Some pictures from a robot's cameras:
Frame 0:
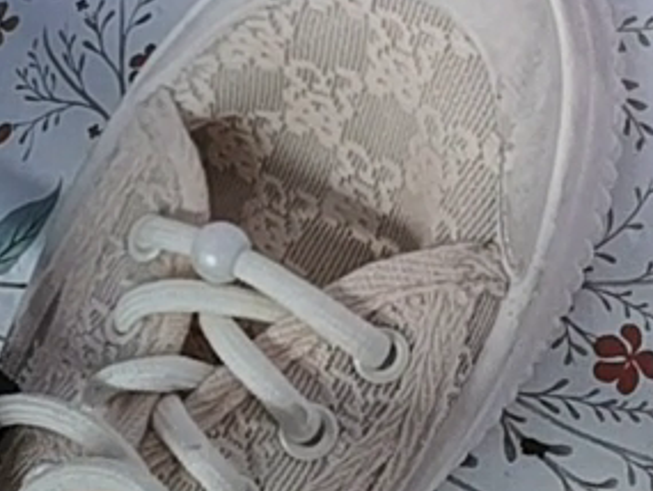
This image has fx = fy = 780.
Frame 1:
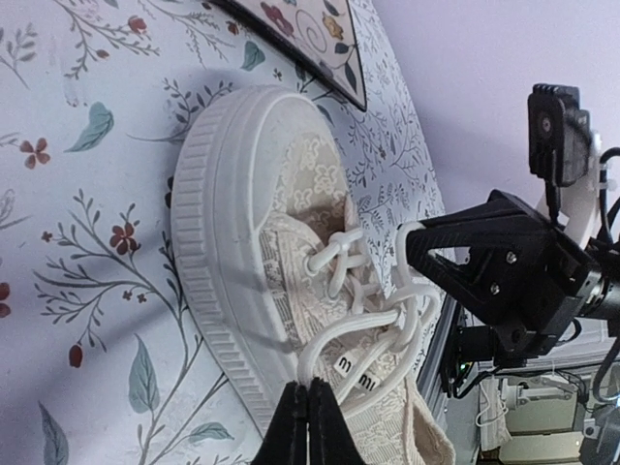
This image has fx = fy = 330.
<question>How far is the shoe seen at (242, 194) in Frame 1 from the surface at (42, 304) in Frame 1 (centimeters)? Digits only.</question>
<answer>8.5</answer>
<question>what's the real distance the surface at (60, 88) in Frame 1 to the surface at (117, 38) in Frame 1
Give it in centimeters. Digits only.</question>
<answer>4.2</answer>
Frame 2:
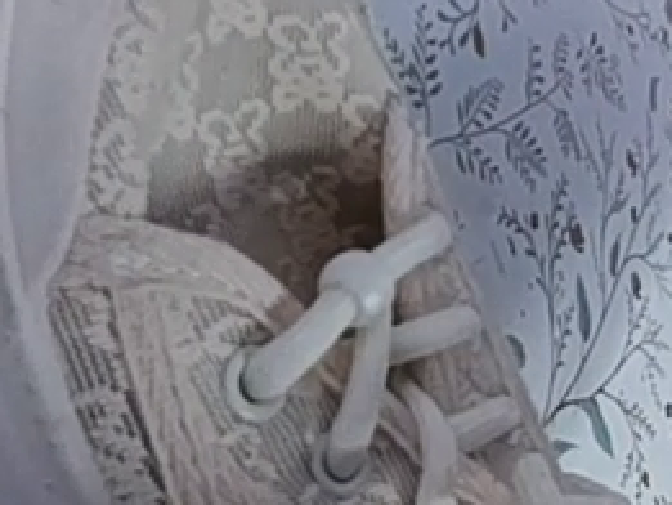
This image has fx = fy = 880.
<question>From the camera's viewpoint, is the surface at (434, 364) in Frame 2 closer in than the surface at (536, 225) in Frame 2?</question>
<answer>yes</answer>
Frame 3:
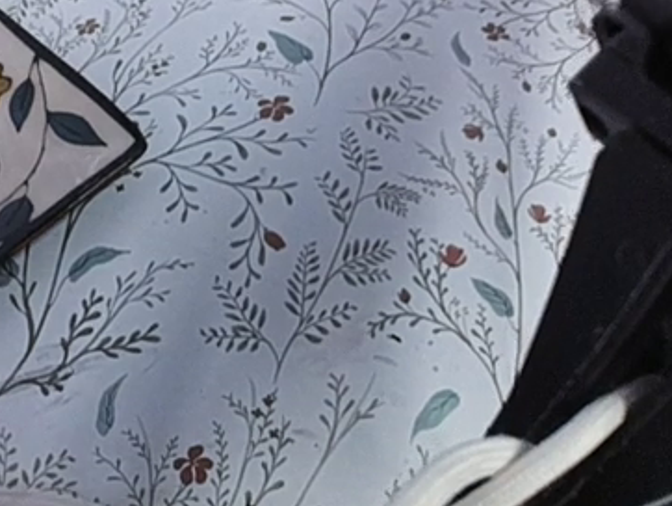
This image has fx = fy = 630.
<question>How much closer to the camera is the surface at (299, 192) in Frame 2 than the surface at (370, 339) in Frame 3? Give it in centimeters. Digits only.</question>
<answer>11.5</answer>
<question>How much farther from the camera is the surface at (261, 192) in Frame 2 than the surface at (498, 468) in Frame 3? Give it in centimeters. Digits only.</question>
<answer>4.5</answer>
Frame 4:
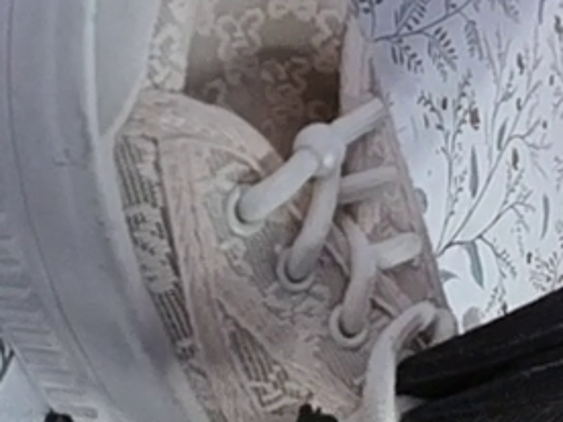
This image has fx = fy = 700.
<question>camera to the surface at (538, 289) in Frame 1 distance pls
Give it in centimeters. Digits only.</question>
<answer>15.4</answer>
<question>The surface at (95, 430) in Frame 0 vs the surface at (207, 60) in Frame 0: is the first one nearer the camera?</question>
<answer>yes</answer>
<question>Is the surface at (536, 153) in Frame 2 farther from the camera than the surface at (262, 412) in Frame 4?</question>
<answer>yes</answer>
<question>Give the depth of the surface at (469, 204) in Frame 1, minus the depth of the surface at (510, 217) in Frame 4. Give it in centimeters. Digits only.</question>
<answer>25.8</answer>
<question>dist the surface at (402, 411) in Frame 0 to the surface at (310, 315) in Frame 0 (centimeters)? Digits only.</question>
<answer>2.1</answer>
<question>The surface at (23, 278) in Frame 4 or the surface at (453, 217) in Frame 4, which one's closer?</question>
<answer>surface at (23, 278) in Frame 4</answer>
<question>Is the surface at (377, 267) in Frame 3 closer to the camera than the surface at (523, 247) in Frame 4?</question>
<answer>yes</answer>
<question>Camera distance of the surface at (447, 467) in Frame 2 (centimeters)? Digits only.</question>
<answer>11.0</answer>
